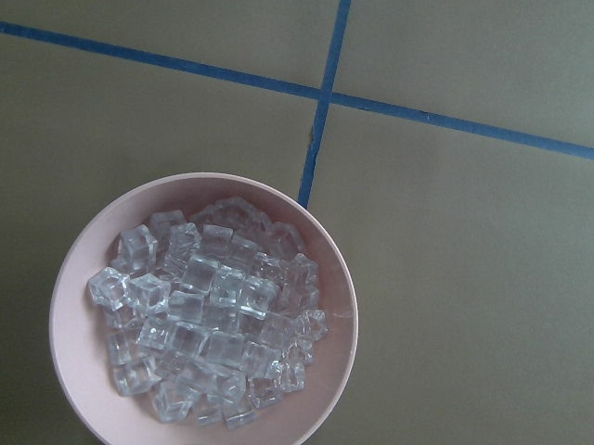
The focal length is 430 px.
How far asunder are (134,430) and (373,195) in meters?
0.266

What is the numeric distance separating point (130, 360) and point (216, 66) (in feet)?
0.841

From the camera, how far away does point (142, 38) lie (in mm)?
381

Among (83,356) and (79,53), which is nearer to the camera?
(83,356)

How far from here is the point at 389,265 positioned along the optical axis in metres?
0.384

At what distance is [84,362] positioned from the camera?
0.304m

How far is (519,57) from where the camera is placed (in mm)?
392

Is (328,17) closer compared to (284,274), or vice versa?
(284,274)

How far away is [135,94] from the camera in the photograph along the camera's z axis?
14.95 inches

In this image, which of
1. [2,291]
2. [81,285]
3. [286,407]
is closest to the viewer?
[81,285]

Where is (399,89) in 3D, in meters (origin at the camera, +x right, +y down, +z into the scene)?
(0.092, -0.119, 0.387)

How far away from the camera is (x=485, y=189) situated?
0.389 metres

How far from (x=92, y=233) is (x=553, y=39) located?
1.396 feet

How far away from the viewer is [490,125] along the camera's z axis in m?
0.390

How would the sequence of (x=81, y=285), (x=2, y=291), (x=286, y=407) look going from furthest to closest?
1. (x=2, y=291)
2. (x=286, y=407)
3. (x=81, y=285)

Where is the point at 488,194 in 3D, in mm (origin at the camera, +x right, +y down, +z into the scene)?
(173, -24, 389)

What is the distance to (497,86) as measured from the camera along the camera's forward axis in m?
0.391

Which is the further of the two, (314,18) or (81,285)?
(314,18)

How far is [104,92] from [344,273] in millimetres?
267

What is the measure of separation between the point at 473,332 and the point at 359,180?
17.1 centimetres

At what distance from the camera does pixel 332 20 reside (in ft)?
1.269

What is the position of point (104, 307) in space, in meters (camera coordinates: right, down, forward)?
(-0.145, 0.065, 0.322)

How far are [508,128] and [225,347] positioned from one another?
1.023 feet
